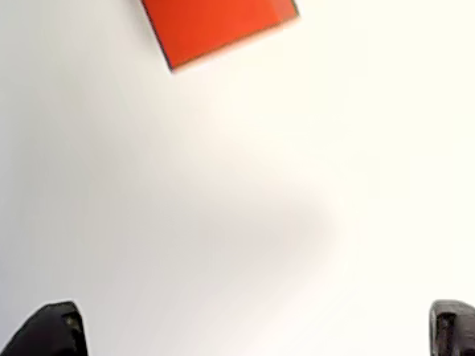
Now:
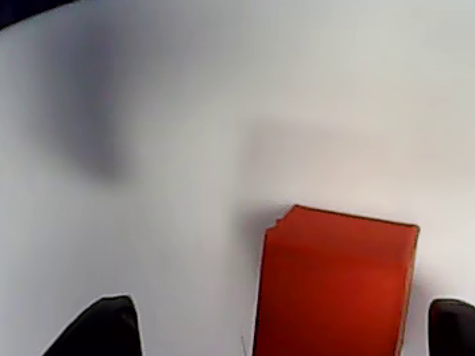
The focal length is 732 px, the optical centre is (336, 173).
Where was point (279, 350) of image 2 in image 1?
moved
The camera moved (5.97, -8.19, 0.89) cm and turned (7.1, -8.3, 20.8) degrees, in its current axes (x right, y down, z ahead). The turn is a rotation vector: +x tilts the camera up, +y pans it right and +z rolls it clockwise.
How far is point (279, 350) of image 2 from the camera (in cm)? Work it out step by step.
Same point in image 1: it moved, so can't triangulate
Depth by eye ≈ 10.6 cm
